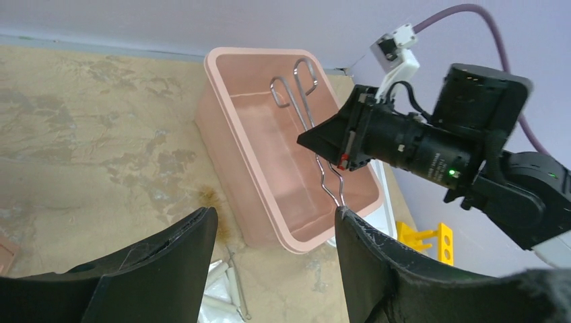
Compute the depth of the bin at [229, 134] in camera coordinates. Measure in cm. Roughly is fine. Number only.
38
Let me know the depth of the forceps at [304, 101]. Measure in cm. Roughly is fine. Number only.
53
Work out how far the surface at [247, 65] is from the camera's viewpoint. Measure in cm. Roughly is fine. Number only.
44
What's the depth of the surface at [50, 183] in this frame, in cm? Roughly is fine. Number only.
35
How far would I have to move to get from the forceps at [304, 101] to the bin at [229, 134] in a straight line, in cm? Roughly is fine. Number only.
20
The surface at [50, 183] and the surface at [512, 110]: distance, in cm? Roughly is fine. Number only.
50
